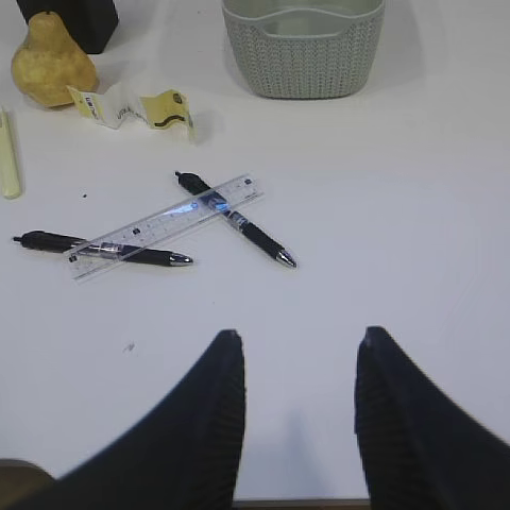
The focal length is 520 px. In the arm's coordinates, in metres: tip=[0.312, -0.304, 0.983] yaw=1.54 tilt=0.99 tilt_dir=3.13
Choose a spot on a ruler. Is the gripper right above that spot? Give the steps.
Ruler: at (145, 233)
Going straight down, the gripper lands at: (305, 478)
Offset right in the picture ≈ -0.122 m
Offset up in the picture ≈ 0.179 m
Picture right, in the arm's axes = (cos(yaw), sin(yaw)) = (cos(1.54), sin(1.54)) = (0.031, 1.000)
Picture up, in the arm's axes = (-sin(yaw), cos(yaw)) = (-1.000, 0.031)
Move = offset right × picture right + offset up × picture up = -0.122 × (0.031, 1.000) + 0.179 × (-1.000, 0.031) = (-0.183, -0.116) m
New position = tip + move = (0.312, -0.304) + (-0.183, -0.116) = (0.129, -0.420) m
Length of the move = √((-0.183)² + (-0.116)²) = 0.217 m
Lined up (within 0.02 m)? 0.217 ≥ 0.02, so no
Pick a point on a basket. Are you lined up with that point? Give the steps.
Basket: at (298, 48)
Going straight down, the gripper lands at: (305, 478)
Offset right in the picture ≈ 0.002 m
Offset up in the picture ≈ 0.345 m
Picture right, in the arm's axes = (cos(yaw), sin(yaw)) = (cos(1.54), sin(1.54)) = (0.031, 1.000)
Picture up, in the arm's axes = (-sin(yaw), cos(yaw)) = (-1.000, 0.031)
Move = offset right × picture right + offset up × picture up = 0.002 × (0.031, 1.000) + 0.345 × (-1.000, 0.031) = (-0.345, 0.013) m
New position = tip + move = (0.312, -0.304) + (-0.345, 0.013) = (-0.033, -0.291) m
Length of the move = √((-0.345)² + 0.013²) = 0.345 m
Lined up (within 0.02 m)? 0.345 ≥ 0.02, so no
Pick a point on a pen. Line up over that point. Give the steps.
Pen: at (191, 183)
Going straight down, the gripper lands at: (305, 478)
Offset right in the picture ≈ -0.091 m
Offset up in the picture ≈ 0.233 m
Picture right, in the arm's axes = (cos(yaw), sin(yaw)) = (cos(1.54), sin(1.54)) = (0.031, 1.000)
Picture up, in the arm's axes = (-sin(yaw), cos(yaw)) = (-1.000, 0.031)
Move = offset right × picture right + offset up × picture up = -0.091 × (0.031, 1.000) + 0.233 × (-1.000, 0.031) = (-0.236, -0.084) m
New position = tip + move = (0.312, -0.304) + (-0.236, -0.084) = (0.076, -0.388) m
Length of the move = √((-0.236)² + (-0.084)²) = 0.251 m
Lined up before the move (within 0.02 m)? 0.251 ≥ 0.02, so no
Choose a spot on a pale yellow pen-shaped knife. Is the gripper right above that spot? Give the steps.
Pale yellow pen-shaped knife: at (7, 169)
Going straight down, the gripper lands at: (305, 478)
Offset right in the picture ≈ -0.259 m
Offset up in the picture ≈ 0.262 m
Picture right, in the arm's axes = (cos(yaw), sin(yaw)) = (cos(1.54), sin(1.54)) = (0.031, 1.000)
Picture up, in the arm's axes = (-sin(yaw), cos(yaw)) = (-1.000, 0.031)
Move = offset right × picture right + offset up × picture up = -0.259 × (0.031, 1.000) + 0.262 × (-1.000, 0.031) = (-0.270, -0.251) m
New position = tip + move = (0.312, -0.304) + (-0.270, -0.251) = (0.042, -0.555) m
Length of the move = √((-0.270)² + (-0.251)²) = 0.369 m
Lined up (within 0.02 m)? 0.369 ≥ 0.02, so no
